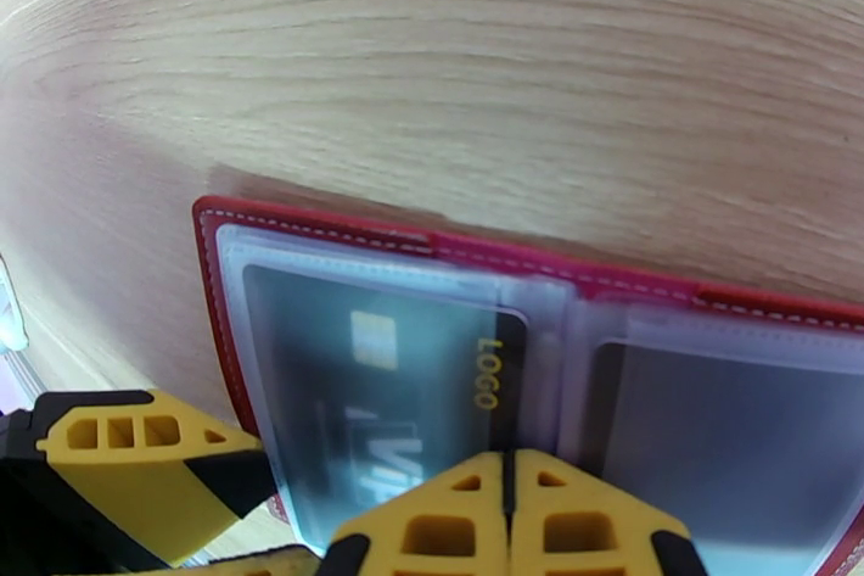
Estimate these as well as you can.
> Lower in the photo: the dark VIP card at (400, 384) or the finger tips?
The finger tips
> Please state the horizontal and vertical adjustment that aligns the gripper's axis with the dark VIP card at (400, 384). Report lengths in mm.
Left by 21 mm and up by 19 mm
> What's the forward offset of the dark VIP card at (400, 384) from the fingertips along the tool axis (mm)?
6 mm
